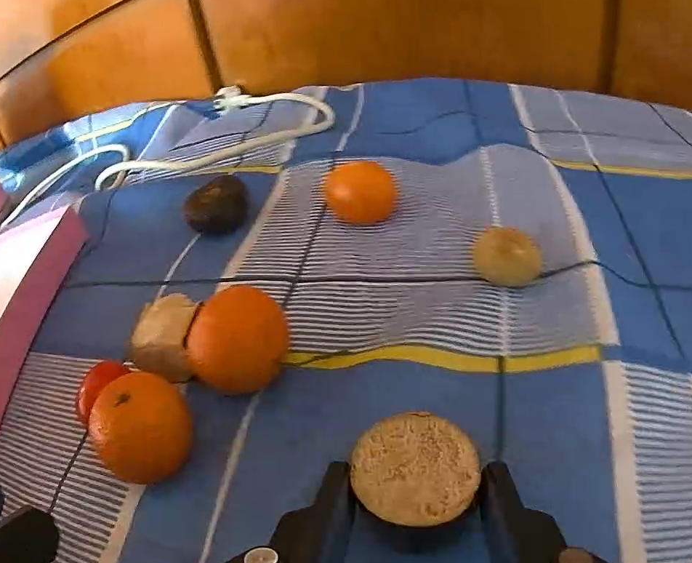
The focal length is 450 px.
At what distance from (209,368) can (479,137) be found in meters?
0.212

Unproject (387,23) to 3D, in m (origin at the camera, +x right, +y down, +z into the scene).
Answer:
(0.028, -0.240, 0.364)

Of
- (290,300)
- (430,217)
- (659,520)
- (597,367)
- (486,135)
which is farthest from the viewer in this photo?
(486,135)

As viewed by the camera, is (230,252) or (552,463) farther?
(230,252)

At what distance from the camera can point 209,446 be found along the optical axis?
5.84 inches

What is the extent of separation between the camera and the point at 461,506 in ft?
0.285

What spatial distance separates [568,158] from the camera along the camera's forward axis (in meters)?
0.250

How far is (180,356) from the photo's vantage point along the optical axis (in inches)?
6.43

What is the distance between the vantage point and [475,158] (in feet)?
0.823

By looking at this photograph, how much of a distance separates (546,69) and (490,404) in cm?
35.6

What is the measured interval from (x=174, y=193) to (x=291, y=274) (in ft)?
0.449

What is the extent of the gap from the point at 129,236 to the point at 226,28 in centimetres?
25.1

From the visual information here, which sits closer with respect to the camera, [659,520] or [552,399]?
[659,520]

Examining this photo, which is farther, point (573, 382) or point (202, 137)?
point (202, 137)

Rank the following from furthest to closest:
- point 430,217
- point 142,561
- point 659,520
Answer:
point 430,217 → point 142,561 → point 659,520

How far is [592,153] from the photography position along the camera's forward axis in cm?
25.3

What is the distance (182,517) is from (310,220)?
16.6cm

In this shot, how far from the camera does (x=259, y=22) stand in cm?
38.0

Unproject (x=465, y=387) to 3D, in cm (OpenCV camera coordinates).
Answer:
(4.1, 3.6, 14.7)

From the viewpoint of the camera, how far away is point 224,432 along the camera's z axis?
15.2 centimetres

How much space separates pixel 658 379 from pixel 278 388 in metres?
0.141

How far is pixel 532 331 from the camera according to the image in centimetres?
15.9

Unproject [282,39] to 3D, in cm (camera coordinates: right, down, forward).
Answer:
(-6.9, -23.7, 38.9)
